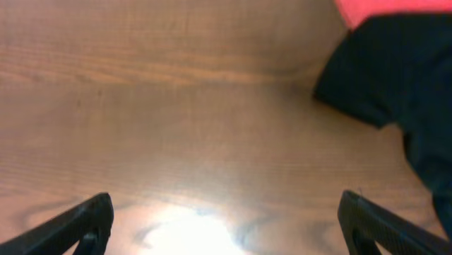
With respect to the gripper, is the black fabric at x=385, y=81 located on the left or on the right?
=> right
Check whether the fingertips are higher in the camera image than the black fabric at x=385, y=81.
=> no
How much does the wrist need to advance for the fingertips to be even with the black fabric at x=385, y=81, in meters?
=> 0.221 meters
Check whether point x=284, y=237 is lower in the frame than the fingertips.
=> yes
